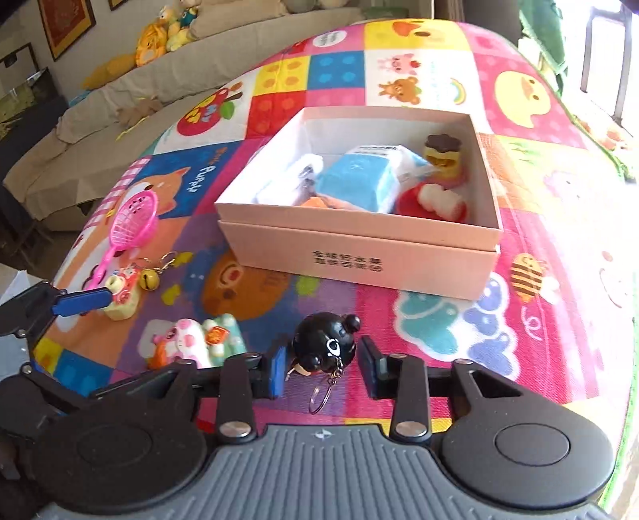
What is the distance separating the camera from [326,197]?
0.788 feet

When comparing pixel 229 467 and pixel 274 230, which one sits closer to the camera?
pixel 229 467

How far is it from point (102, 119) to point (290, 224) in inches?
79.07

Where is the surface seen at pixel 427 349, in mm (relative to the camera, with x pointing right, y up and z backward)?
(68, -51, -182)

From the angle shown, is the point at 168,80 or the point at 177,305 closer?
the point at 177,305

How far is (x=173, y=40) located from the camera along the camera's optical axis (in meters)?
1.007

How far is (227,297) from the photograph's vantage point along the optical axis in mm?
236

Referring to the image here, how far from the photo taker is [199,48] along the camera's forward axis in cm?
99.3

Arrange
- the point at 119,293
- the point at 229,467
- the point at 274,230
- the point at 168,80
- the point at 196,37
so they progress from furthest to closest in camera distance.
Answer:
the point at 168,80
the point at 196,37
the point at 119,293
the point at 274,230
the point at 229,467

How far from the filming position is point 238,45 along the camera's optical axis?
3.176 ft

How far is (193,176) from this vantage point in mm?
391

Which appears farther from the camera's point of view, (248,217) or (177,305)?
(177,305)

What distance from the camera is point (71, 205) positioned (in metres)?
1.076

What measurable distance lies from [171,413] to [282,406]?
12.6 cm

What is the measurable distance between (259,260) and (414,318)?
0.417ft

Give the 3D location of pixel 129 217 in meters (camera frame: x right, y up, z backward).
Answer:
(-0.245, 0.067, -0.316)

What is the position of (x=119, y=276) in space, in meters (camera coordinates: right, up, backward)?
(-0.200, -0.006, -0.243)

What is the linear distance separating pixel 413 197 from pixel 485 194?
2.94 inches

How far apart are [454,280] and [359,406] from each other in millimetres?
102

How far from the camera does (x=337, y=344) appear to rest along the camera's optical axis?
12.0 centimetres

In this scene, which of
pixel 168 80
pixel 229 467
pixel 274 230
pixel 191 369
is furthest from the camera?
pixel 168 80

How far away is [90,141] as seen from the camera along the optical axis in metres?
1.238

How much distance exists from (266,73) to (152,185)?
0.944 ft
